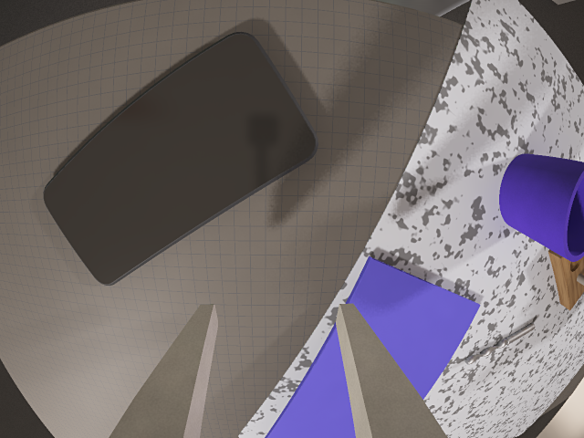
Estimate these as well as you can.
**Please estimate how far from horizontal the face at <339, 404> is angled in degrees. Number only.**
10

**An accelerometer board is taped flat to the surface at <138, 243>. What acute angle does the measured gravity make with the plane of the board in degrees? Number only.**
90

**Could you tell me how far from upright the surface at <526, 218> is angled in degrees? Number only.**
2

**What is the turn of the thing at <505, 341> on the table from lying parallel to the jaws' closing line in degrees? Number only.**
12

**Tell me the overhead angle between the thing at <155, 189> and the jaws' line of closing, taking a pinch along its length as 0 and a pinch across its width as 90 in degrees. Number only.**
31

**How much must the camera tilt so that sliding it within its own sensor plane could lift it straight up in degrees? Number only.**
72

